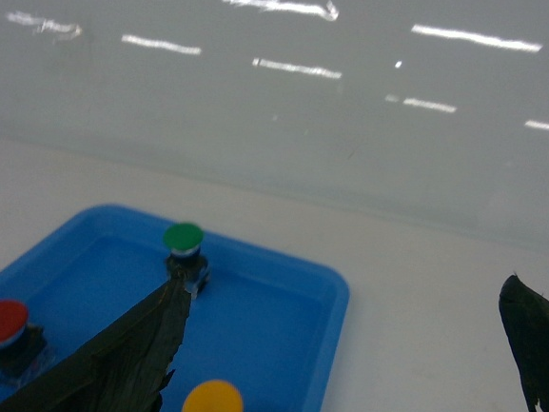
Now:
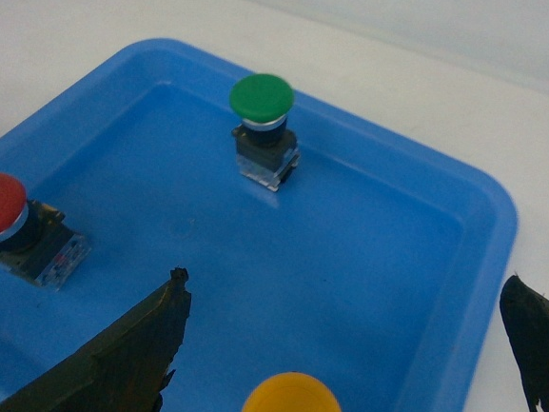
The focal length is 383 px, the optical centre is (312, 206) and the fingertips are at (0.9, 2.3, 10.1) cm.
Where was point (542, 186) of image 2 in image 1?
[370, 272]
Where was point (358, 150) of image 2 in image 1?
[250, 264]
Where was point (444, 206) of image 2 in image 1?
[309, 292]
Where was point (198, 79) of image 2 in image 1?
[133, 229]
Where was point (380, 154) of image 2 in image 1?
[265, 265]
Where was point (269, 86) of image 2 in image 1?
[188, 229]
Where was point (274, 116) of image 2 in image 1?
[191, 246]
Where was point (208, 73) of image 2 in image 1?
[141, 224]
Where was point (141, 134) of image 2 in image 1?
[90, 272]
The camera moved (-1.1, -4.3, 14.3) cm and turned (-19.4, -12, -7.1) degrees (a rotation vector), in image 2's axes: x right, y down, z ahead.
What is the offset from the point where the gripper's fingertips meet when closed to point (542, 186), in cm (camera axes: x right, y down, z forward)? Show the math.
Same point in image 1: (370, 272)
Lens distortion: small
Without the rotation = (370, 272) rotated by (19.4, 12, 7.1) degrees = (455, 153)
Shift in x = 455 − 542 = -87 px
Pixels from centre = 455 − 312 = 143 px
Depth = (focal length × move right − pixels from centre × move ahead) ÷ shift = (383 × (-1.1) − 143 × 14.3) ÷ (-87) = (-421.3 − 2044.9) ÷ (-87) = -2466.2 ÷ (-87) = 28.3 cm
Right of the camera = (x − centre x) × depth ÷ focal length = (542 − 312) × 28.3 ÷ 383 = 17.0 cm
Down from the camera = (y − centre y) × depth ÷ focal length = (186 − 206) × 28.3 ÷ 383 = -1.5 cm
Offset = (right, down, depth) − fingertips = (17.0, -1.5, 28.3) − (0.9, 2.3, 10.1) = (16.1, -3.8, 18.2) cm
Between the fingers? no
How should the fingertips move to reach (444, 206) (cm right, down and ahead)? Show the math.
Same point in image 1: (309, 292)
Lens distortion: small
Without the rotation = (309, 292) rotated by (19.4, 12, 7.1) degrees = (388, 165)
Shift in x = 388 − 444 = -56 px
Pixels from centre = 388 − 312 = 76 px
Depth = (focal length × move right − pixels from centre × move ahead) ÷ shift = (383 × (-1.1) − 76 × 14.3) ÷ (-56) = (-421.3 − 1086.8) ÷ (-56) = -1508.1 ÷ (-56) = 26.9 cm
Right of the camera = (x − centre x) × depth ÷ focal length = (444 − 312) × 26.9 ÷ 383 = 9.3 cm
Down from the camera = (y − centre y) × depth ÷ focal length = (206 − 206) × 26.9 ÷ 383 = 0.0 cm
Offset = (right, down, depth) − fingertips = (9.3, 0.0, 26.9) − (0.9, 2.3, 10.1) = (8.4, -2.3, 16.8) cm
Between the fingers? no
